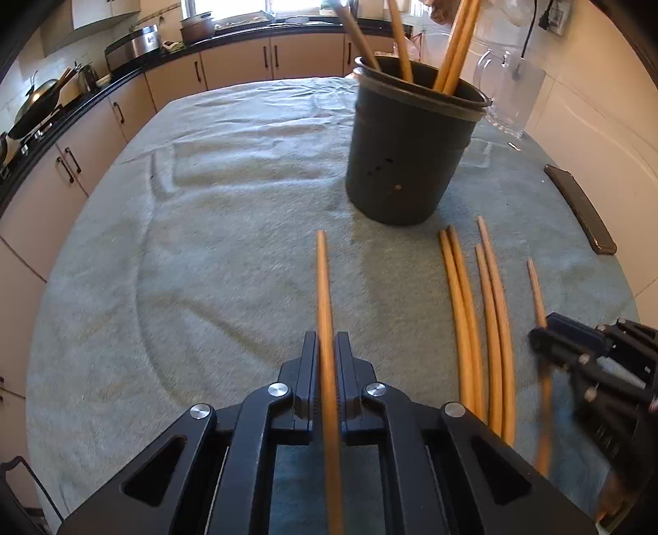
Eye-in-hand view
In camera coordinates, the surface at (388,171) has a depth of 140 millimetres.
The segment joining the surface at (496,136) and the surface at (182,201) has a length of 434 millimetres.
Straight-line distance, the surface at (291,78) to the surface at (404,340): 1420 millimetres.
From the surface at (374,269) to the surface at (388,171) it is 61 millimetres.
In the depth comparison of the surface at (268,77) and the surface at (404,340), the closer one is the surface at (404,340).
